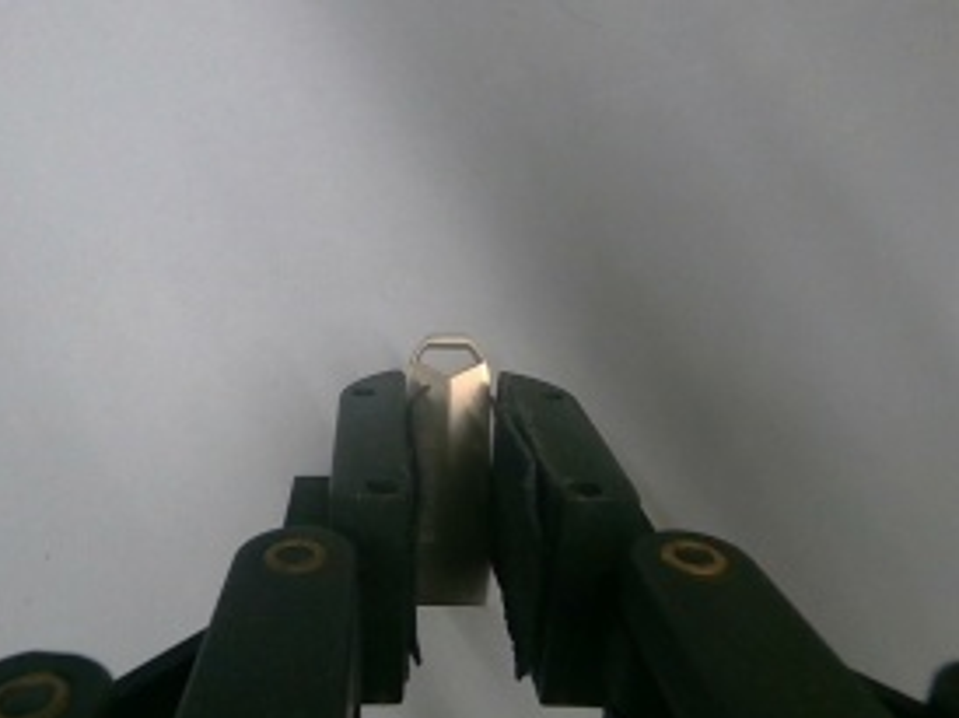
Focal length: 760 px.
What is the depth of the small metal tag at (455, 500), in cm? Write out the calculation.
True size ≈ 3.4 cm
Edges: (447, 337), (460, 602)
Apparent size = √((460 − 447)² + (602 − 337)²) = 265 px
Distance = focal length × true size / apparent size = 760 × 3.4 / 265 = 9.8 cm
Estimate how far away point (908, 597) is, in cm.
12.3
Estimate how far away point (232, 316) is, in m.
0.131
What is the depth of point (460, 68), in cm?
13.7
